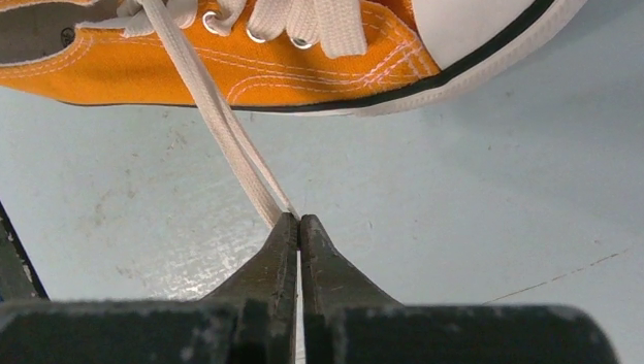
The distance from the surface at 579,45 to the surface at 160,201 is 20.9 cm.
Between the surface at 160,201 and the surface at 573,52, the lens is nearest to the surface at 573,52.
The camera sees the surface at 357,153 at a depth of 18.6 cm.
